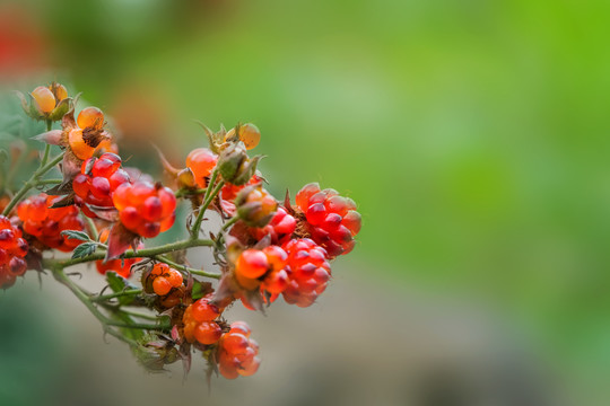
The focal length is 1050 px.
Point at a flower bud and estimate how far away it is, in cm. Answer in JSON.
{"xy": [237, 165], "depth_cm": 18.3}
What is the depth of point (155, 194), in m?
0.18
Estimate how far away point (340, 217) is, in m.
0.20
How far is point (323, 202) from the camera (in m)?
0.20
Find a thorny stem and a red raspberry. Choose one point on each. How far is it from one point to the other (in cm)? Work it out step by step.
Thorny stem: at (133, 255), depth: about 18.4 cm
Red raspberry: at (330, 219), depth: about 19.5 cm
Offset across the image: about 3.5 cm
Depth offset = 19.5 - 18.4 = 1.1 cm
Total distance = sqrt(offset across the image^2 + depth offset^2) = sqrt(3.5^2 + 1.1^2) = 3.7 cm
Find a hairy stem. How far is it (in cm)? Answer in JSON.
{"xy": [206, 203], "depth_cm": 18.6}
